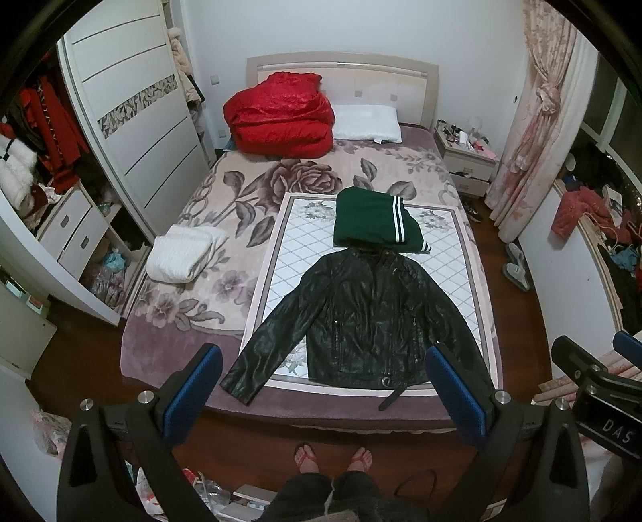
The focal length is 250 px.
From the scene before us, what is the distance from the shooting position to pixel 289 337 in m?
0.75

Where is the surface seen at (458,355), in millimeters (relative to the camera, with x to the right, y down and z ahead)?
(436, 269, 678)

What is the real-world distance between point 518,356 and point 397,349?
1.04 meters

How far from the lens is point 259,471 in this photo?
816 mm

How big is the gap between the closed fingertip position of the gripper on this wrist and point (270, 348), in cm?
65.3

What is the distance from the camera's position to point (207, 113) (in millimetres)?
1785

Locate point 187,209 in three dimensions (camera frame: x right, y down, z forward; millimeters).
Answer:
(-716, -330, 1132)

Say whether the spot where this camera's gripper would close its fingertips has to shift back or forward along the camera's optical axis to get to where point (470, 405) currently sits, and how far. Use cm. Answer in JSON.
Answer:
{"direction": "back", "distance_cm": 5.8}

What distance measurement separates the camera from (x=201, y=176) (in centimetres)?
195.0

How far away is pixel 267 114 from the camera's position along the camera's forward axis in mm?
1144

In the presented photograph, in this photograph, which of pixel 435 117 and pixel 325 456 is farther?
pixel 435 117

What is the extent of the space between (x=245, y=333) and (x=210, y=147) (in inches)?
82.28

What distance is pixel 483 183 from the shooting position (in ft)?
5.38

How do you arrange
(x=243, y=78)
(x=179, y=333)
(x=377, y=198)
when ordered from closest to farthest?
1. (x=179, y=333)
2. (x=377, y=198)
3. (x=243, y=78)

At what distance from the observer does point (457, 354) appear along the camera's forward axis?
2.229ft

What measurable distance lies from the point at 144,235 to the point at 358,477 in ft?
6.30

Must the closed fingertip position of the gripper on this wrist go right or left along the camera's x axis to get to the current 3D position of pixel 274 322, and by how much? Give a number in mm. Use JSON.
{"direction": "left", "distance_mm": 158}

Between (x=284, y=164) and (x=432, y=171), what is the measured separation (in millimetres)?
864

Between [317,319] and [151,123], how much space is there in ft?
5.63

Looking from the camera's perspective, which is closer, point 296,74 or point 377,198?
point 377,198

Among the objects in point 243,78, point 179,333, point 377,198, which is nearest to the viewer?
point 179,333

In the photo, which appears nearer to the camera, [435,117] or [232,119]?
[232,119]

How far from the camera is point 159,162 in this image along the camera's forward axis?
1.38 meters

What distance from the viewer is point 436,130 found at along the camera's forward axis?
159.6 cm

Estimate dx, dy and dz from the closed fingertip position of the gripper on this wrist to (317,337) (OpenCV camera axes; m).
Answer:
(-0.016, 0.171, 0.621)

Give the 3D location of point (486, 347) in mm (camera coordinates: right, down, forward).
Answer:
(571, 263, 694)

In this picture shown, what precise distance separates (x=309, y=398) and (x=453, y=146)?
1.83m
